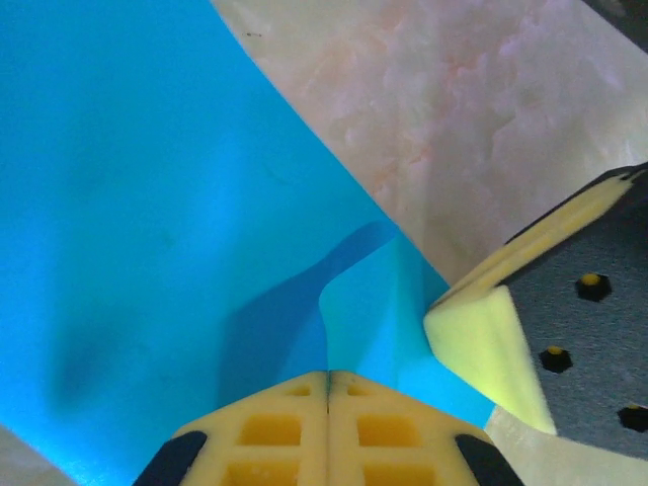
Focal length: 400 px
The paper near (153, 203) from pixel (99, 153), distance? About 0.016 m apart.
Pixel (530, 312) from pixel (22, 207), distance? About 0.108 m apart.
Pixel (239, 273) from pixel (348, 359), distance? About 0.037 m apart.
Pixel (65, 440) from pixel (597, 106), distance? About 0.241 m apart.
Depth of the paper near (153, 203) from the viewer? Approximately 0.094 m.
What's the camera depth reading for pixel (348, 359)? I'd estimate 0.107 m.
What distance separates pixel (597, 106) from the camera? Close to 0.192 m.
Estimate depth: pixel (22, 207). 0.082 m or so.
